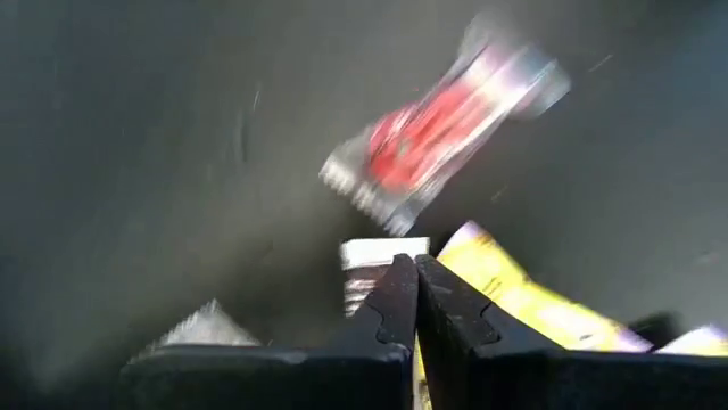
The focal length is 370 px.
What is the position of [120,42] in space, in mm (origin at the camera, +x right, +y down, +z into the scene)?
(-90, -60, 132)

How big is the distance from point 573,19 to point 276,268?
140mm

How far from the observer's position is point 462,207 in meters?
0.13

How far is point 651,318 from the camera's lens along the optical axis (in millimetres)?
134

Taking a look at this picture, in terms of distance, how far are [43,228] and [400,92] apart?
0.14 meters

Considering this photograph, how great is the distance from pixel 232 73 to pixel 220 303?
0.08 metres

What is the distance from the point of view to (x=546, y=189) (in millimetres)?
133

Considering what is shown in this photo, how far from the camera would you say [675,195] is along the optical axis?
13.3 centimetres

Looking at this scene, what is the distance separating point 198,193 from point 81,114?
0.05 metres

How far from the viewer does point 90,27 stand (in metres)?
0.13

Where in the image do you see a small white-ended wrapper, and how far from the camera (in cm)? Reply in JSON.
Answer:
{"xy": [366, 260], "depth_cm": 13.3}

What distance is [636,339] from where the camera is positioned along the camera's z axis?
132mm

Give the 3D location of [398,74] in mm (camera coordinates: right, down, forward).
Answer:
(11, -48, 132)

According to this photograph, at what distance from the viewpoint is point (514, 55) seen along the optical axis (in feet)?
0.43

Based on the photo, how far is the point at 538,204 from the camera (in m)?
0.13
